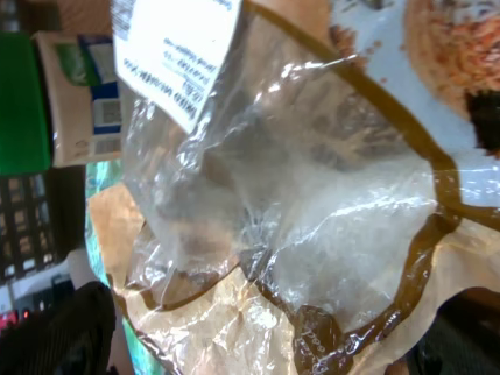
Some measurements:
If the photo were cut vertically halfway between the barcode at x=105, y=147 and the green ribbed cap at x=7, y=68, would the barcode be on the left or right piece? right
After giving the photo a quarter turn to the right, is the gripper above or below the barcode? below
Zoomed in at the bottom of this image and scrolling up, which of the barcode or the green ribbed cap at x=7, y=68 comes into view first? the barcode
